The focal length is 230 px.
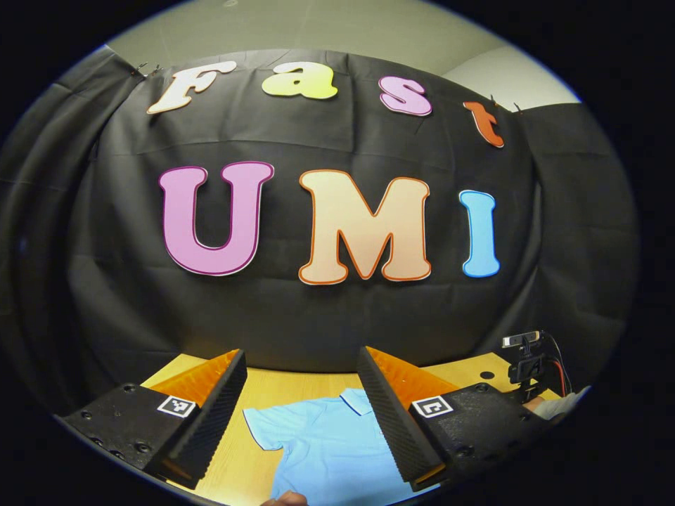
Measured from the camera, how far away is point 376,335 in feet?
1.782

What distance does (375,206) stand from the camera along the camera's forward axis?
1.725ft

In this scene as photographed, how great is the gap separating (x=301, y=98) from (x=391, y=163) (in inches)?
13.89

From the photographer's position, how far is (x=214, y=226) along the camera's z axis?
46.5 centimetres

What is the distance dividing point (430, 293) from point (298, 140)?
1.834 ft

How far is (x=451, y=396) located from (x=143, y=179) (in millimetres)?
746

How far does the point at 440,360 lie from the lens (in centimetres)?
58.2

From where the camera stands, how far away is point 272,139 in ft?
1.609

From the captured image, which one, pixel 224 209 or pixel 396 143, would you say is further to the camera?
pixel 396 143

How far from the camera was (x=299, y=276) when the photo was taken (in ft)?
1.623

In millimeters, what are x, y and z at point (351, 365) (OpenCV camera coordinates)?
(50, 352, 550)

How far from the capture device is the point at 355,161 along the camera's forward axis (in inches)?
20.71

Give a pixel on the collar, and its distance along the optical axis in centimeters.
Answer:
(357, 400), 41.3 centimeters

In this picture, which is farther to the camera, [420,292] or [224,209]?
[420,292]

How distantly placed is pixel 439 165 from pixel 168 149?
0.778 m

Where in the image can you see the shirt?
[326,449]

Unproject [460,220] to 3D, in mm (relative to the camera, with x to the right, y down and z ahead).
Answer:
(345, -102, 555)

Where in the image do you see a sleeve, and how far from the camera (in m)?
(266, 424), 0.305 m

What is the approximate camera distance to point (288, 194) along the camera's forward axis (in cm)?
49.1
